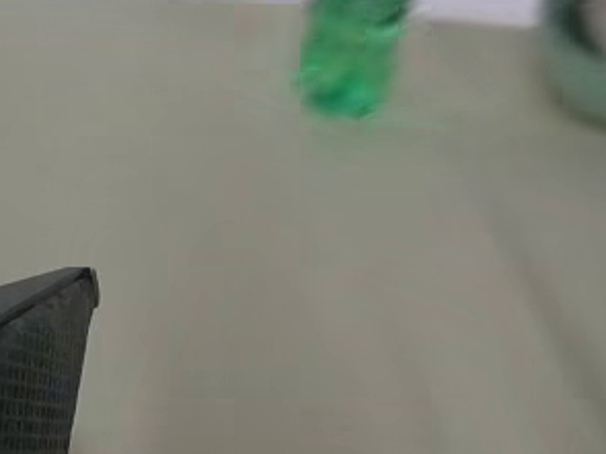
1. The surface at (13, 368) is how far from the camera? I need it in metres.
The estimated depth of the surface at (13, 368) from the camera is 0.076m.
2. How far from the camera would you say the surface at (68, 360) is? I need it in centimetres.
Seen from the camera, the surface at (68, 360) lies at a depth of 9.4cm.
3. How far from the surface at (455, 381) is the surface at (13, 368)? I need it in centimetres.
The straight-line distance between the surface at (13, 368) and the surface at (455, 381) is 32.4cm.
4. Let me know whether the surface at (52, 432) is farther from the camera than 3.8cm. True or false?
true
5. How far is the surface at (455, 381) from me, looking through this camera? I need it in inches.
The range from the camera to the surface at (455, 381) is 15.0in.
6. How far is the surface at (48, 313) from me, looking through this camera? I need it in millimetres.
Relative to the camera, the surface at (48, 313) sits at a depth of 86mm.
